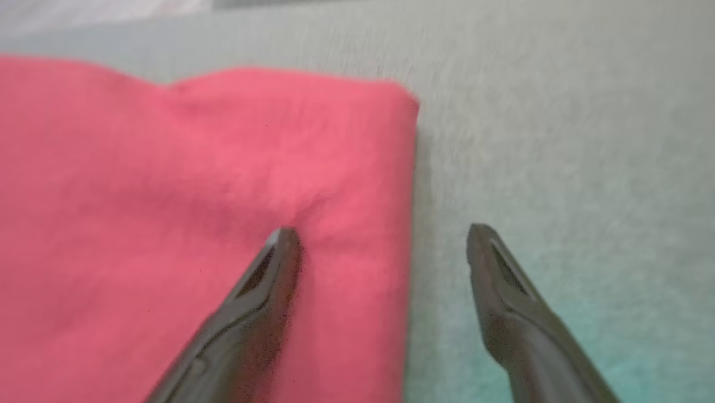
closer to camera: the spot at pixel column 699, row 5 or the spot at pixel column 636, row 277?
A. the spot at pixel column 636, row 277
B. the spot at pixel column 699, row 5
-> A
Measure the spot at pixel column 33, row 127 to the spot at pixel column 636, row 277, straight line.
A. 0.121 meters
B. 0.181 meters
-> B
Find the distance between the spot at pixel column 33, row 127 and the camera.
A. 0.132 meters
B. 0.281 meters
-> A
Camera distance of the spot at pixel column 362, row 238?
A. 0.107 meters
B. 0.049 meters
C. 0.073 meters
D. 0.033 meters
-> A
Taking depth into account, what's the distance between the spot at pixel column 362, row 238 and the spot at pixel column 463, row 62?
A. 0.448 meters
B. 0.233 meters
C. 0.063 meters
D. 0.121 meters
-> D
nearer the camera? the spot at pixel column 463, row 62 or the spot at pixel column 414, row 346
A. the spot at pixel column 463, row 62
B. the spot at pixel column 414, row 346
-> B
What depth would a depth sensor at the camera report for the spot at pixel column 436, row 295?
A. 0.061 meters
B. 0.115 meters
-> B
